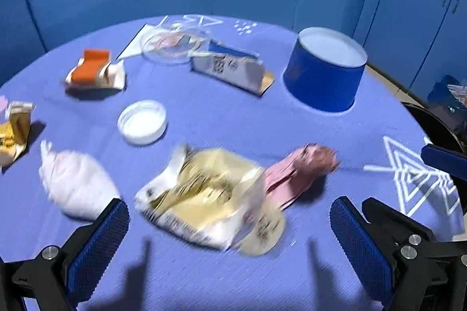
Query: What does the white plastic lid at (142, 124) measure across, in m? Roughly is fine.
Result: 0.04 meters
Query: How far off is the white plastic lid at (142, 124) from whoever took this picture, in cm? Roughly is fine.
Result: 19 centimeters
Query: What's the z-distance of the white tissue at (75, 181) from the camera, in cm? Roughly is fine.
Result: 14 centimeters
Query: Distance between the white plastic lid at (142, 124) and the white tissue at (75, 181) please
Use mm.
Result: 74 millimeters
